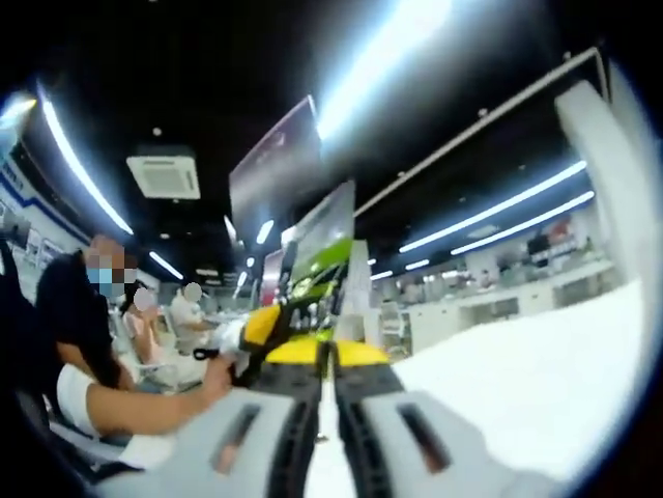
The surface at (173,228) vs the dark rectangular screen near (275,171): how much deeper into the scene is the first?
9.6 ft
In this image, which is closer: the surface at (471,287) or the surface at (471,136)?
the surface at (471,136)
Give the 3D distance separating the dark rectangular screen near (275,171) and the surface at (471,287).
15.9 ft
